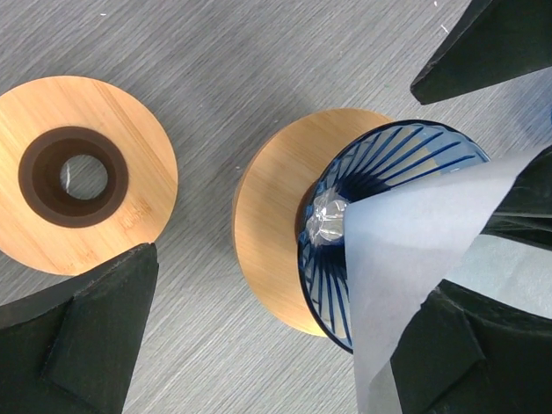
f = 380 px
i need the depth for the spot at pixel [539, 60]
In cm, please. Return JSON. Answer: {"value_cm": 14.3}
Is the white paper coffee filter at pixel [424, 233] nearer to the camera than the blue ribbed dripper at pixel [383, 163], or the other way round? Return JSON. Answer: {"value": "white paper coffee filter"}
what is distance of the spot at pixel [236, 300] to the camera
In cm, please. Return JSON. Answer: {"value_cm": 28.3}
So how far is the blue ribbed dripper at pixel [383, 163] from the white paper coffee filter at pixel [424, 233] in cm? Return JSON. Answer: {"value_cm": 6.2}
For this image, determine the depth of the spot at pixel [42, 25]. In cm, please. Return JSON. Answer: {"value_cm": 23.5}
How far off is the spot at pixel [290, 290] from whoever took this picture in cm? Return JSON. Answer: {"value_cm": 19.2}
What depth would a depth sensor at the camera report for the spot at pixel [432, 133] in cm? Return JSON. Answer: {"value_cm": 14.7}
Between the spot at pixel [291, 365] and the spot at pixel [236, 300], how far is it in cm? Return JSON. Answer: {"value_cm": 7.1}
